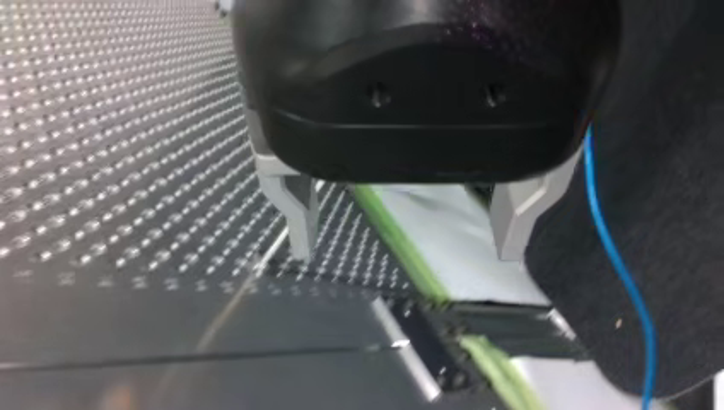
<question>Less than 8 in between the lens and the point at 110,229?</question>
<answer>Nope</answer>
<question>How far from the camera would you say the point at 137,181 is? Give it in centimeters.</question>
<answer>~38 cm</answer>
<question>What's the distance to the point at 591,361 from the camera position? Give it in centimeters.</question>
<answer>~69 cm</answer>
